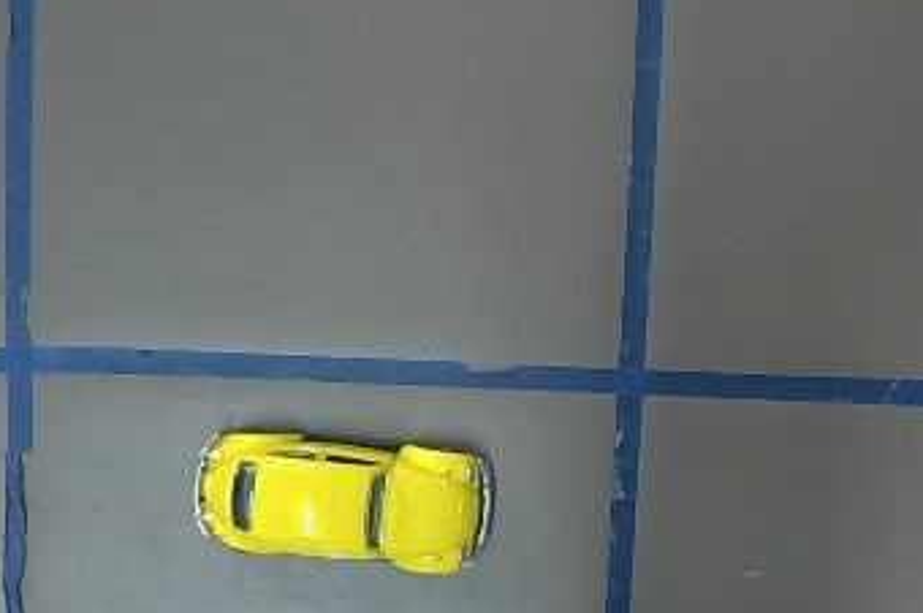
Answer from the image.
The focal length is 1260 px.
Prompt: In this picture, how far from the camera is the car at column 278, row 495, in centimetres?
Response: About 46.1 cm.

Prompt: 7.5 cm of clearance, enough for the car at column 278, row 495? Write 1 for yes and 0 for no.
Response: 1

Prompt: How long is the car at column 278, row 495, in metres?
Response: Around 0.113 m, longest side.

